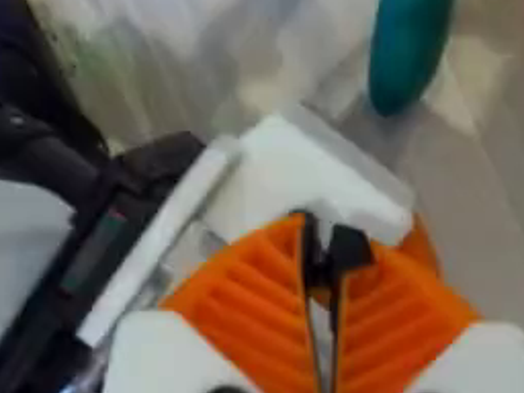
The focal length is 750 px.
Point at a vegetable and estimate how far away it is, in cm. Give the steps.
Location: (414, 5)
Edge pixels: (375, 12), (450, 24)
Size in the image = √((450 − 375)² + (24 − 12)²) = 76 px
Physical size ≈ 3.5 cm
Depth = focal length × physical size / size in the image = 750 × 3.5 / 76 = 34.5 cm
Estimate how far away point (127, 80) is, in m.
0.41
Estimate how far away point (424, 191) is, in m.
0.38
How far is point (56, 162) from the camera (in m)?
0.23
